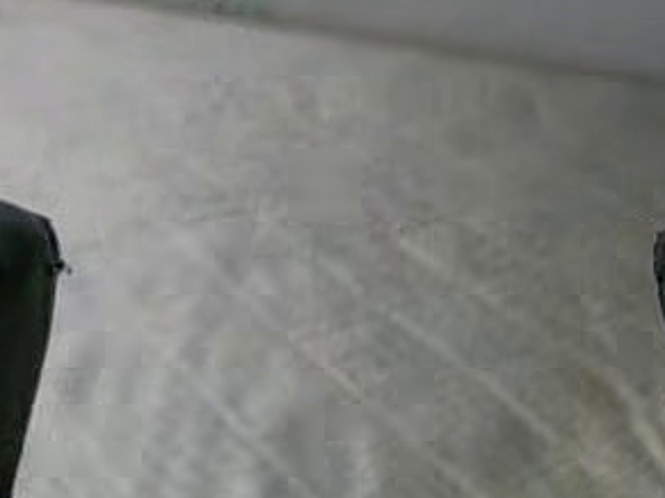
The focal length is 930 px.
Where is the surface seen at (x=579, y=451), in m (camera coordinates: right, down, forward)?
(0.170, 0.139, 0.667)

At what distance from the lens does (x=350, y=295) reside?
2.565ft

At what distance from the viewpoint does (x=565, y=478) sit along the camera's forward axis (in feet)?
2.111

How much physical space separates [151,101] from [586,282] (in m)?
0.517

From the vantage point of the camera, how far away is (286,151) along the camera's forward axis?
99.0 centimetres

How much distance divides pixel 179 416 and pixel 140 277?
0.165 meters

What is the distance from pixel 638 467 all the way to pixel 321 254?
31.1 cm

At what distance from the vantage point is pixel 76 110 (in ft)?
3.288

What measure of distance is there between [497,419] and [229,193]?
35.2 centimetres

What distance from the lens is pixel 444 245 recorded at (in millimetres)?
871

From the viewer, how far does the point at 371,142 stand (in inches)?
40.74

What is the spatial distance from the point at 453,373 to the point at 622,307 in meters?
0.200

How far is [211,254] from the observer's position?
2.637 ft

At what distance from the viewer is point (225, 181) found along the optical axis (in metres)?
0.913

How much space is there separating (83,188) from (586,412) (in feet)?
1.586

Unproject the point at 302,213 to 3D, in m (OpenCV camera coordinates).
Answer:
(-0.029, -0.035, 0.883)

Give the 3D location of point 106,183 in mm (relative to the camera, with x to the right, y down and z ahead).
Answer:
(-217, -63, 881)

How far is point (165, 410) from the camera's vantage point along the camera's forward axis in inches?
25.03
